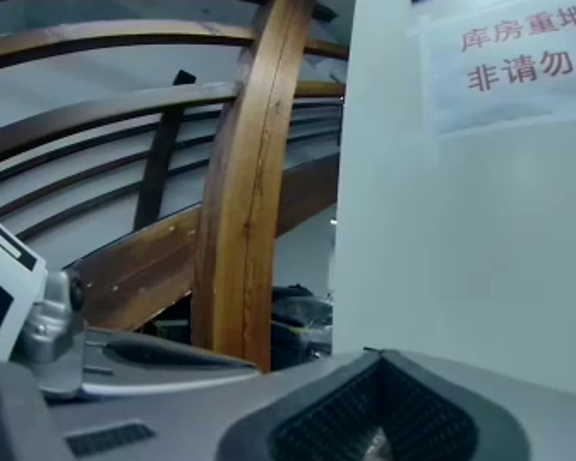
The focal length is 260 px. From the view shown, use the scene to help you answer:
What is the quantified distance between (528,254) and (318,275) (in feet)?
7.616

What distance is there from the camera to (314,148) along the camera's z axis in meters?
2.745

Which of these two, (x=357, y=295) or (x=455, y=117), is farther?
(x=357, y=295)

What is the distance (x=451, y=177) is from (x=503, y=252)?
0.108 meters

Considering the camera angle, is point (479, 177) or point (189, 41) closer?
point (479, 177)

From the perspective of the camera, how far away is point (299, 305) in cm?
123.4

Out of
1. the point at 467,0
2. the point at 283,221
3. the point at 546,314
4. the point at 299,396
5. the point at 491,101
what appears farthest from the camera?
the point at 283,221

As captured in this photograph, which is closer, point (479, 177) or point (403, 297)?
point (479, 177)

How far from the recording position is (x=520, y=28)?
0.621ft

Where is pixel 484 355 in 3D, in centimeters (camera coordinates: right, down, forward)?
(19.2, 13.7, 20.2)

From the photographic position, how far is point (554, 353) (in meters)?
0.145

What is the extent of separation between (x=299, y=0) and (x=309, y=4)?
2.08 inches

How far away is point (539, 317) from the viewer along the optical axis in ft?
0.537

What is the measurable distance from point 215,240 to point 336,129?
2726mm

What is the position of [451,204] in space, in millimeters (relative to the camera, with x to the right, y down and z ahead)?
(183, -29, 252)

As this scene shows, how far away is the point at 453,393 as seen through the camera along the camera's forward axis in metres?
0.061

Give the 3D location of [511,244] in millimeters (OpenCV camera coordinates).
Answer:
(220, 17, 194)

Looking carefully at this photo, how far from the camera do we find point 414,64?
31.7cm

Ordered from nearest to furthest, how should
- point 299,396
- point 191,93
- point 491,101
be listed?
point 299,396
point 491,101
point 191,93

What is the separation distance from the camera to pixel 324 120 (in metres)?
2.846

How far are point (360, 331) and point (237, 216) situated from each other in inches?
15.69

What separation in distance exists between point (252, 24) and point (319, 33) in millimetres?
409

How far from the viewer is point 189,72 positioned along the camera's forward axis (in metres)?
1.936
